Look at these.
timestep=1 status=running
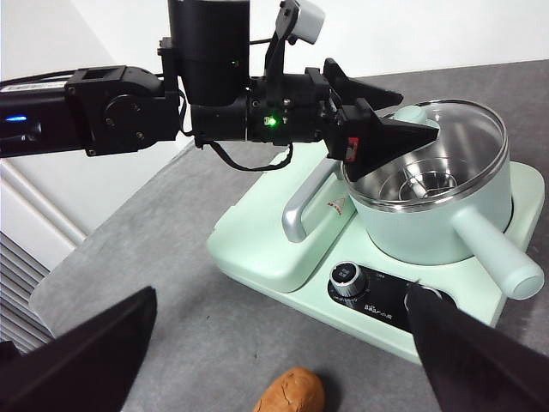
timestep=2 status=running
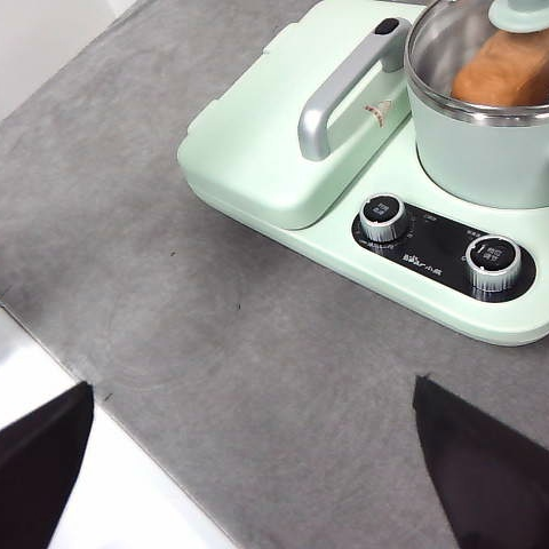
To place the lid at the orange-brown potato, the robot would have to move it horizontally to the right in the image.
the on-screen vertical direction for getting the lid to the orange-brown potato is up
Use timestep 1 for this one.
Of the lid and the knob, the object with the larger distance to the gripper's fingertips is the lid.
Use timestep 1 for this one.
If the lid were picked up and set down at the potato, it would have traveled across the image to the left.
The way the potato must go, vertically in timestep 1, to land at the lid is up.
